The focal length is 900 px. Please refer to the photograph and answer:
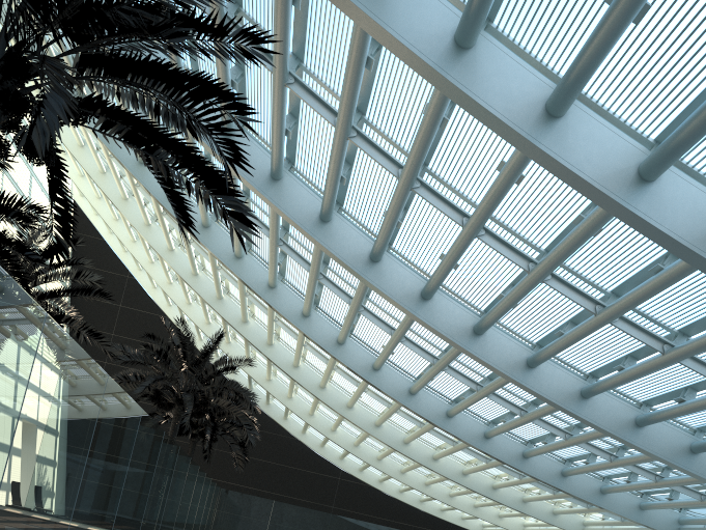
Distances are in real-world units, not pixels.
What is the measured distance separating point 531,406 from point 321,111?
7.87 m

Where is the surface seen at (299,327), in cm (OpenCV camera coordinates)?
(-117, 134, 1975)

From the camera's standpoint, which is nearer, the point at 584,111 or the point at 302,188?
the point at 584,111

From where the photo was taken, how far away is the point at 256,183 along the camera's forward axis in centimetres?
1411

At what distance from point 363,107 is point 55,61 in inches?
174

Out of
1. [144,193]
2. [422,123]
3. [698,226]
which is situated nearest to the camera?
[698,226]

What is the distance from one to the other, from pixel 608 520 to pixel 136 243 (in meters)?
18.6

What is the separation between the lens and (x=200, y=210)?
1922cm

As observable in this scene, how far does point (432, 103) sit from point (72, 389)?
4.36 meters

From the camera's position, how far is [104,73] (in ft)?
30.2

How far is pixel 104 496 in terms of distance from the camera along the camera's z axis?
433 inches

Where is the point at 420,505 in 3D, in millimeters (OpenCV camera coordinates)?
(2825, 9920, 36735)

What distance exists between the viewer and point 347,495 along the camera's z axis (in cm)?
3707

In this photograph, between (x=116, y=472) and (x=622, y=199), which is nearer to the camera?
(x=622, y=199)

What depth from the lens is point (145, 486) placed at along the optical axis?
47.2 ft

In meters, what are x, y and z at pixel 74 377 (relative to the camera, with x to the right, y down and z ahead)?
(-2.59, 1.03, 8.39)

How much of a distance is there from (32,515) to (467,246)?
6061mm

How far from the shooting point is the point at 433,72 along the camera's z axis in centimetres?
811

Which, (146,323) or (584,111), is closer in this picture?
(584,111)

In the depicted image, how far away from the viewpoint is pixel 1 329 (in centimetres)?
619

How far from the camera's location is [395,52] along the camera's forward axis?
828 cm

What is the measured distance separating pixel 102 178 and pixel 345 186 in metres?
14.9

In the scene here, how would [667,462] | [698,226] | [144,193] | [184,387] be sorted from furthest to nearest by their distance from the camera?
[184,387] > [144,193] > [667,462] > [698,226]
